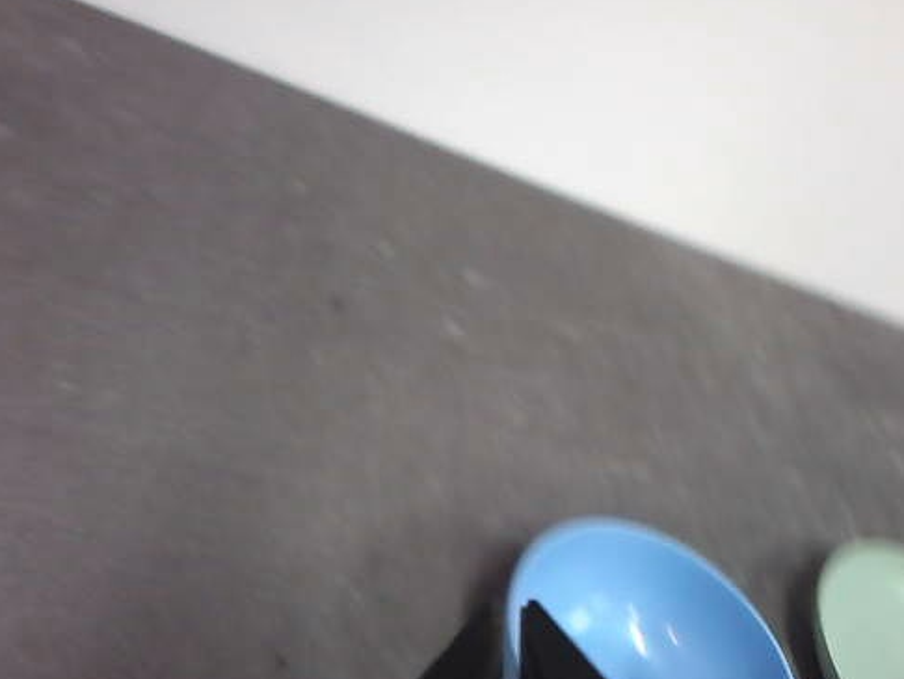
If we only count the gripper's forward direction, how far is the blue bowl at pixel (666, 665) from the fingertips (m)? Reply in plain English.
To be level with the blue bowl at pixel (666, 665), the gripper must still advance 0.223 m.
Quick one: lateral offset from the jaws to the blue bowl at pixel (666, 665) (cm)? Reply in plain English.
The sideways correction needed to align the end effector with the blue bowl at pixel (666, 665) is 7.1 cm to the right.
